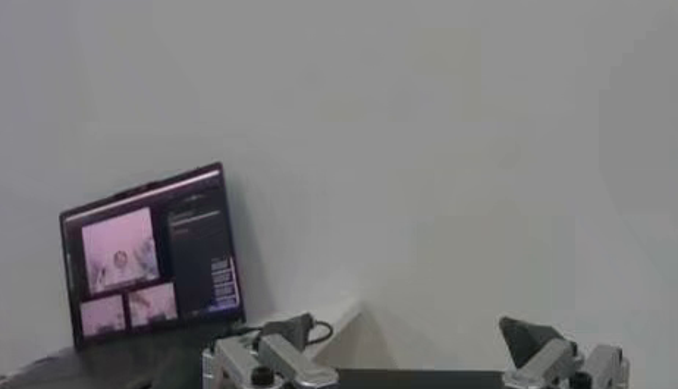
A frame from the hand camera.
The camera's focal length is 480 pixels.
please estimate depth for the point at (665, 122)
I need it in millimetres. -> It's 563 mm away.
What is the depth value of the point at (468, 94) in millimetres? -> 665 mm or so.
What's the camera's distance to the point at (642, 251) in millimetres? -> Approximately 579 mm.
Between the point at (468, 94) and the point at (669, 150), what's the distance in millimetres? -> 267 mm or so.
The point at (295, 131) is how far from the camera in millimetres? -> Roughly 781 mm from the viewpoint.
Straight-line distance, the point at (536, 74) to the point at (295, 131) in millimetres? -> About 371 mm.
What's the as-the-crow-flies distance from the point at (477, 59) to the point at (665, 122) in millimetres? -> I'd say 254 mm.
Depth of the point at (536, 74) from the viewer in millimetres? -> Looks like 626 mm.
